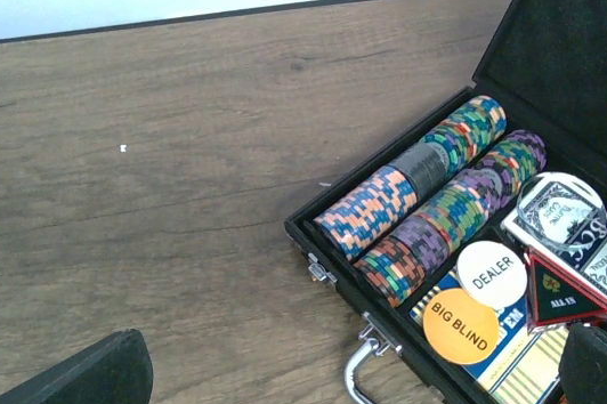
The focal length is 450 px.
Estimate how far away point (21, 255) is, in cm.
33.1
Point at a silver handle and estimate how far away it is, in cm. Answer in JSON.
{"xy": [373, 348], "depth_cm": 29.1}
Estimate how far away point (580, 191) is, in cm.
33.0
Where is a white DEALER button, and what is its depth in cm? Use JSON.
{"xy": [492, 274], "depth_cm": 29.2}
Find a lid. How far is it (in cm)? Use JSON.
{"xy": [601, 47], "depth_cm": 31.6}
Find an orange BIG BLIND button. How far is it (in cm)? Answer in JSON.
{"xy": [461, 326], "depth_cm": 27.6}
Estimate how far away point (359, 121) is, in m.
0.41
